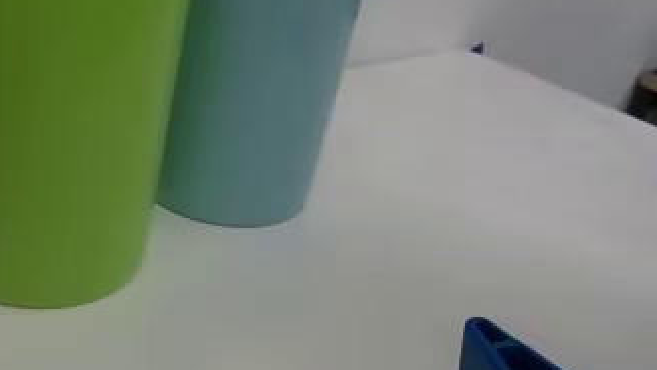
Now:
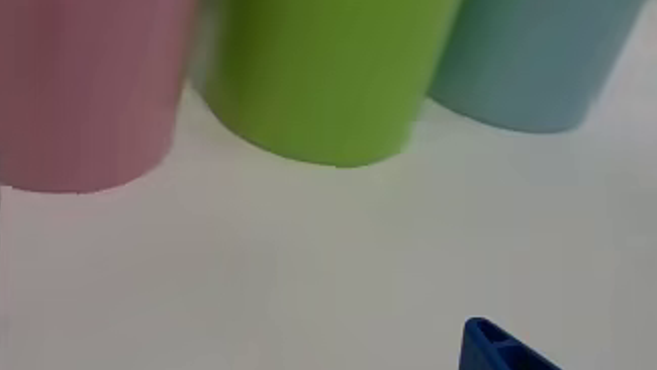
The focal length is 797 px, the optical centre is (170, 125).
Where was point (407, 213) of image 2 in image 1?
[145, 345]
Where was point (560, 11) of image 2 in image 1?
[262, 114]
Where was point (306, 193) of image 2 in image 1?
[39, 344]
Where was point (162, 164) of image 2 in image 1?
out of view
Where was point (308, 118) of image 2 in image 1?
[31, 264]
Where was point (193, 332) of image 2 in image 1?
out of view
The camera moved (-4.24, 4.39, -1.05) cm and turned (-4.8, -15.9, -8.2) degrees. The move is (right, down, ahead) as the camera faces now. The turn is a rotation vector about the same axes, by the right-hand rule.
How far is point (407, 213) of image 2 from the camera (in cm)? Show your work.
In image 1: (145, 345)
Lens distortion: small
With the camera's turn undone = (145, 345) rotated by (4.8, 15.9, 8.2) degrees = (341, 289)
Shift in y = 289 - 213 = 76 px
Pixels from centre = 289 - 125 = 164 px
Depth = (focal length * move down - pixels from centre * move ahead) / shift = (797 * 4.39 - 164 * (-1.05)) / 76 = (3498.83 - (-172.2)) / 76 = 3671.03 / 76 = 48.3 cm
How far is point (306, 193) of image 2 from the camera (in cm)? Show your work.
In image 1: (39, 344)
Lens distortion: small
With the camera's turn undone = (39, 344) rotated by (4.8, 15.9, 8.2) degrees = (237, 267)
Shift in y = 267 - 193 = 74 px
Pixels from centre = 267 - 125 = 142 px
Depth = (focal length * move down - pixels from centre * move ahead) / shift = (797 * 4.39 - 142 * (-1.05)) / 74 = (3498.83 - (-149.1)) / 74 = 3647.93 / 74 = 49.3 cm
